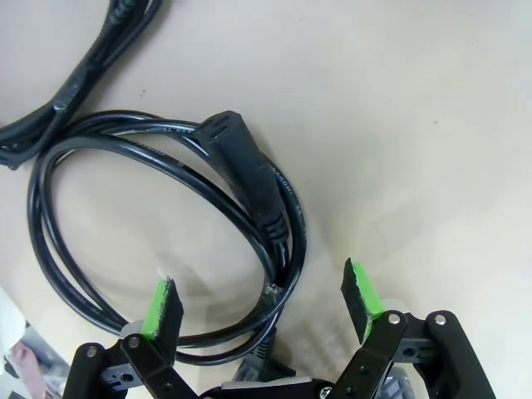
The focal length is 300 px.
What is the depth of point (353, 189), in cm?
13.8
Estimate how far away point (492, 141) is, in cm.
12.5
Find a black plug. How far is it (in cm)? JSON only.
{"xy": [248, 179], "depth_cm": 10.5}
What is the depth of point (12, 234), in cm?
15.8
